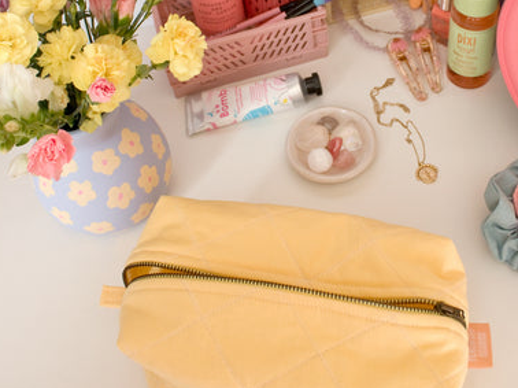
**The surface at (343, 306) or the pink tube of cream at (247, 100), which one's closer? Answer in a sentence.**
Pretty sure it's the surface at (343, 306).

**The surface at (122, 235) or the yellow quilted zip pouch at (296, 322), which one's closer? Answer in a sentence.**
Pretty sure it's the yellow quilted zip pouch at (296, 322).

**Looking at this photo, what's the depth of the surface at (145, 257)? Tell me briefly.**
Somewhere near 73.1 cm.

